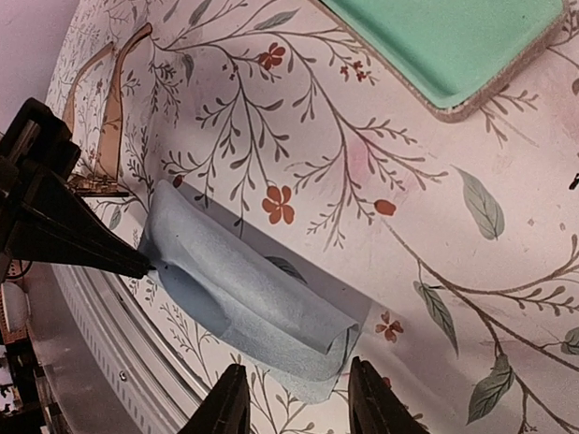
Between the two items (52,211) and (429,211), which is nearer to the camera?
(429,211)

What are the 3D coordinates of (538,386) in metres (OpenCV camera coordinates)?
(0.086, 0.059, 0.076)

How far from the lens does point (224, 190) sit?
0.160m

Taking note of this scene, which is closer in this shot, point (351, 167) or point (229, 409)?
point (229, 409)

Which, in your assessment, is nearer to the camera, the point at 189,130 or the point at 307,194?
the point at 307,194

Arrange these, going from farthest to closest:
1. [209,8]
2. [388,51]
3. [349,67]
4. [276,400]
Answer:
[209,8], [276,400], [349,67], [388,51]

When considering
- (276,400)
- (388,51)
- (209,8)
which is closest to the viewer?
(388,51)

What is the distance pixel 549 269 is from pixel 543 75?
0.214ft

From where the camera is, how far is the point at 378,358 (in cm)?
11.2

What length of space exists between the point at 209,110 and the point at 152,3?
6.52 inches

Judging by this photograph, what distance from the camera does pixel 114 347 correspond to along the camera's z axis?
0.240m

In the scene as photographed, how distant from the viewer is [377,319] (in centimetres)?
11.3

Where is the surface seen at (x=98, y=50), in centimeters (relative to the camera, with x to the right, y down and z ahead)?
(-22.9, -19.8, 29.9)

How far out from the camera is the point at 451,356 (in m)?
0.096

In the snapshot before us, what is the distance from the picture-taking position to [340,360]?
0.396 feet

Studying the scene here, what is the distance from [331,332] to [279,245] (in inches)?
1.75

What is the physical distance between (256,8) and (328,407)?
0.671 ft

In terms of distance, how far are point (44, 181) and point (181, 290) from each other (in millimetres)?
92

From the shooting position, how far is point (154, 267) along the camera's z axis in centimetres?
17.5

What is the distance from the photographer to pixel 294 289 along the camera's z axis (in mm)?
126

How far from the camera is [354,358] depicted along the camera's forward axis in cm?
11.8

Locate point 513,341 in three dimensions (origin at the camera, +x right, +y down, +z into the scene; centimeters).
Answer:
(7.5, 4.2, 8.3)

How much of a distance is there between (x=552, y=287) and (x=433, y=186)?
0.055 metres
